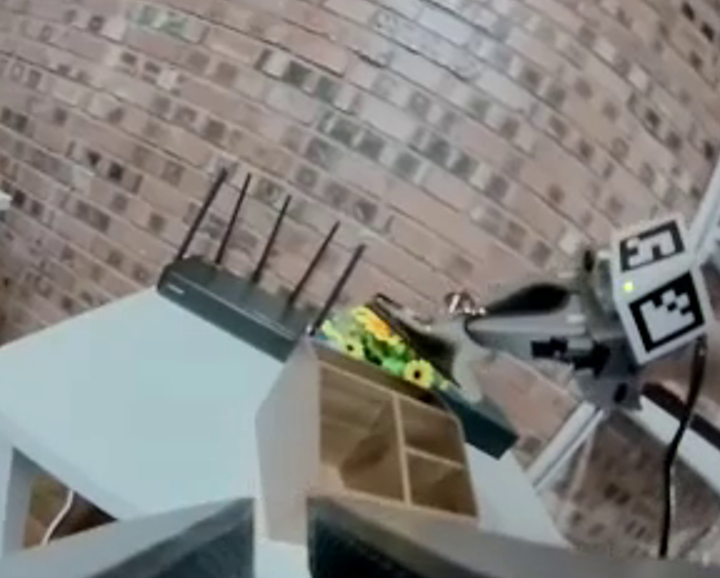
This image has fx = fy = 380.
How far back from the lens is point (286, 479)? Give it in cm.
27.5 cm
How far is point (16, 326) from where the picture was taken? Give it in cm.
74.3 cm
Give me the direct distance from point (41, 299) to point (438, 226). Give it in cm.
97.0 cm
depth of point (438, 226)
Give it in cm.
77.7 cm
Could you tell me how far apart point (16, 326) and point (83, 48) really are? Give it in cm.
75.2 cm
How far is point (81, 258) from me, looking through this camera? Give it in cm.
73.0 cm
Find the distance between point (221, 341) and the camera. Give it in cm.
50.2 cm
